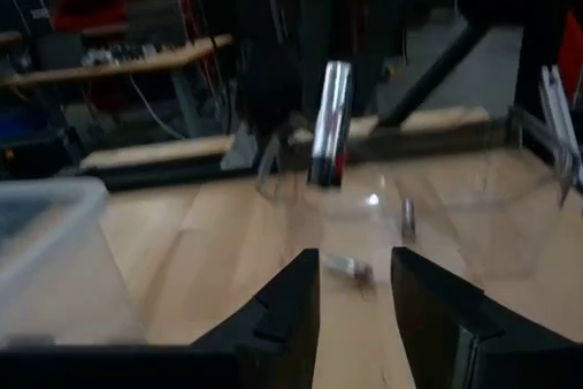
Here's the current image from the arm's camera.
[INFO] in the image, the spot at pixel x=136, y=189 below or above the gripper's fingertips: Above.
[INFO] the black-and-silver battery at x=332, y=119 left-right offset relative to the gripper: Left 0.4 centimetres.
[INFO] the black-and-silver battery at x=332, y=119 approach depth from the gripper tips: 4.8 centimetres.
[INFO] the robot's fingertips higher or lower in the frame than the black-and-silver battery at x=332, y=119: Lower.
